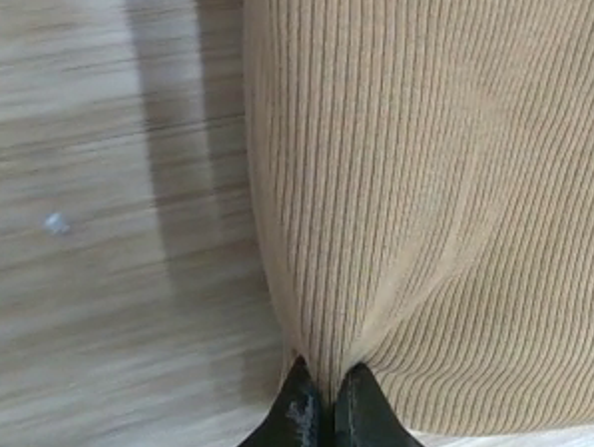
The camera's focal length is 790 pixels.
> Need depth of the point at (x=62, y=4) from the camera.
The camera is 12.1 cm from the point at (x=62, y=4).
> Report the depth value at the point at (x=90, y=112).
That's 12.7 cm.
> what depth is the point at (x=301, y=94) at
Approximately 12.8 cm.
